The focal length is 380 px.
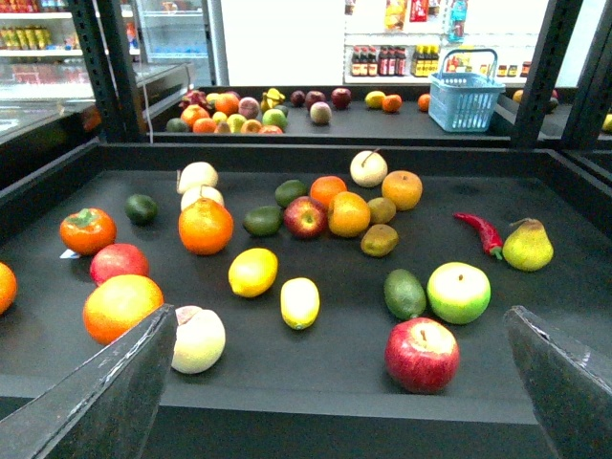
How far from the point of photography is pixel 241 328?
545 mm

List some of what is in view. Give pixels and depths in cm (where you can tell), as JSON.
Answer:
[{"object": "lemon", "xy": [253, 273], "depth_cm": 57.9}, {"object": "red apple", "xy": [421, 355], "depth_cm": 41.5}, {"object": "black shelf", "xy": [316, 414]}, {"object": "orange", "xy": [206, 227], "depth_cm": 67.0}, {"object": "paler oval yellow fruit", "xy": [298, 302], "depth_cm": 53.1}]

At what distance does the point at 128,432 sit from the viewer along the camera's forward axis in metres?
0.079

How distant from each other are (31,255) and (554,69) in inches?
48.98

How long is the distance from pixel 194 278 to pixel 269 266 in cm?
14.0

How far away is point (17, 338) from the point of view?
1.739ft

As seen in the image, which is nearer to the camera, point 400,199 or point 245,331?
point 245,331

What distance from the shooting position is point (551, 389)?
0.084 m

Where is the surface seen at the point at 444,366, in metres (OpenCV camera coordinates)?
(0.150, 0.144, 0.411)

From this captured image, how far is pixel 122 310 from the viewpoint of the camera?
46.7 centimetres

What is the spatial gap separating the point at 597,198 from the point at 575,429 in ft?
3.004

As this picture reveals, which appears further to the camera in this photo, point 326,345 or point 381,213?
point 381,213

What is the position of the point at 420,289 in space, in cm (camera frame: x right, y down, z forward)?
(16.8, 8.1, 55.9)

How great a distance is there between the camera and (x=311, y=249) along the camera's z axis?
0.718 meters

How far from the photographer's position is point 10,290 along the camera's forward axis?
0.560 metres

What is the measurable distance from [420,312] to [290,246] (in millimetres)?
284

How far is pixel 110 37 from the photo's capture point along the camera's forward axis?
111.9 centimetres
